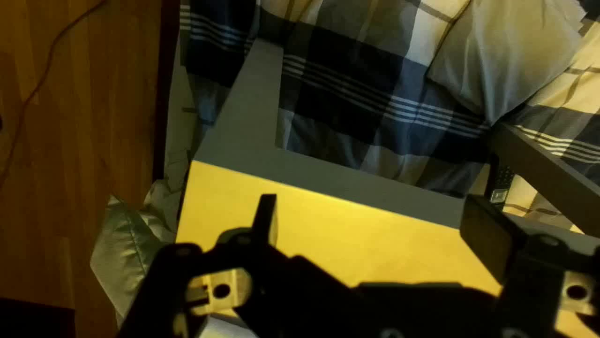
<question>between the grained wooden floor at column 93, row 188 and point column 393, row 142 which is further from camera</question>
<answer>grained wooden floor at column 93, row 188</answer>
